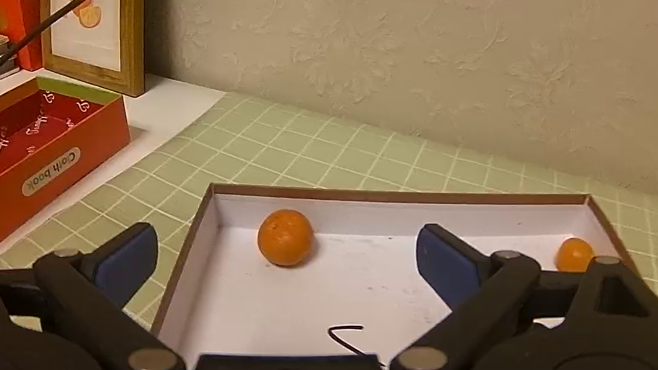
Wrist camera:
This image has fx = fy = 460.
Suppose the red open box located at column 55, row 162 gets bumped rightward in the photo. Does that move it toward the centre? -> Yes
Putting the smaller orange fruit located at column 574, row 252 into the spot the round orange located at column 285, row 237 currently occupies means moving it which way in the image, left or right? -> Left
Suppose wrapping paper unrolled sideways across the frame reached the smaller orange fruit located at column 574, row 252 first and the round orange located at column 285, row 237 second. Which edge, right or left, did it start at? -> Right
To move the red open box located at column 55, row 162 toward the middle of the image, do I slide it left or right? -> Right
